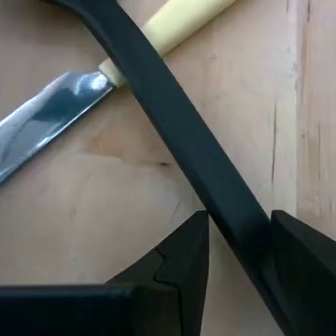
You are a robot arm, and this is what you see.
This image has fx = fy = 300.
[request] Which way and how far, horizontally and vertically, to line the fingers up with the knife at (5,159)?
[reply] Left: 0.079 meters / up: 0.025 meters.
